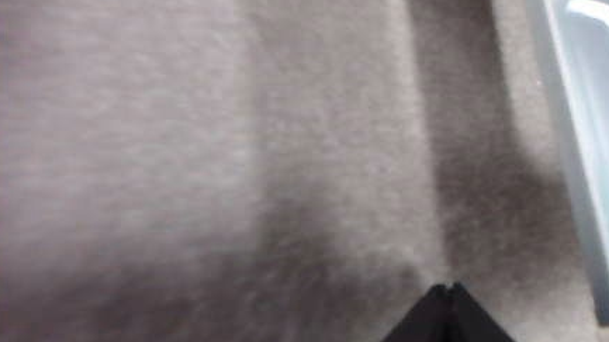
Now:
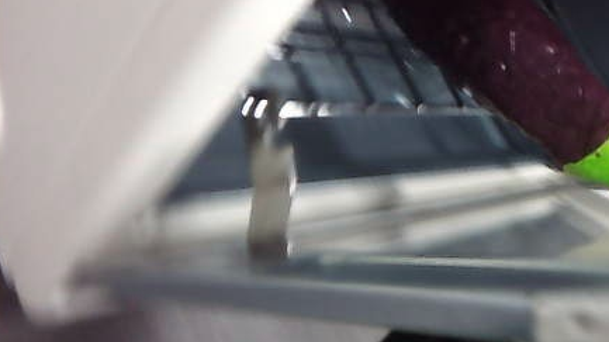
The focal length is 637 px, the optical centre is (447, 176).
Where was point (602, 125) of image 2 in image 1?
out of view
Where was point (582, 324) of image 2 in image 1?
moved
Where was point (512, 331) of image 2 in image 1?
moved
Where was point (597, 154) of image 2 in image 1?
out of view
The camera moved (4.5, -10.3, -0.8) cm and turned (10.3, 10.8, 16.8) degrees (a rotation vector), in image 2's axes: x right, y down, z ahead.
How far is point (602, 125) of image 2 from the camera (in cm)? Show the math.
Same point in image 1: out of view, so can't triangulate
Estimated depth ≈ 19.3 cm
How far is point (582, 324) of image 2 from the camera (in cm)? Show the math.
Same point in image 1: it moved, so can't triangulate
Estimated depth ≈ 8.1 cm
